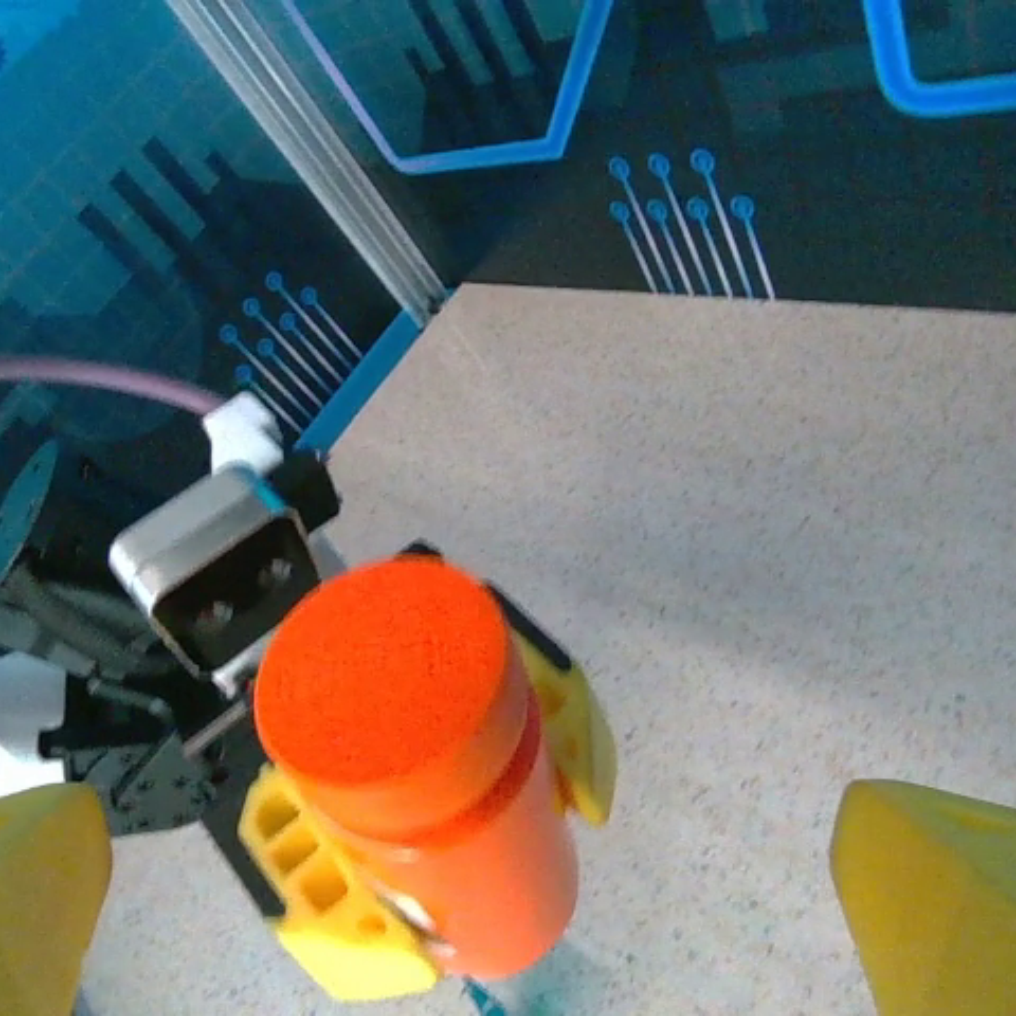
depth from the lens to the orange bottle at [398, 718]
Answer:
about 14.5 centimeters
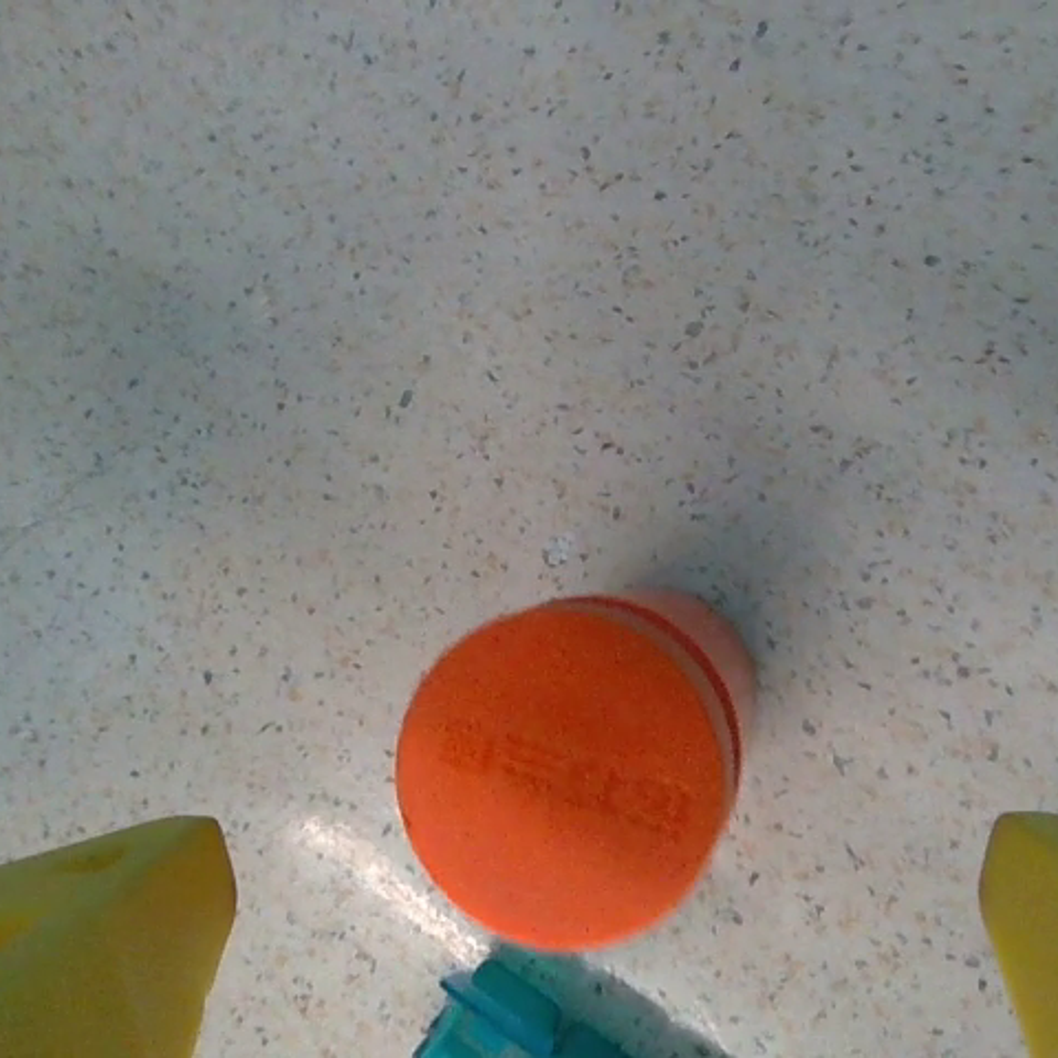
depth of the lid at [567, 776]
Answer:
about 12.6 centimeters
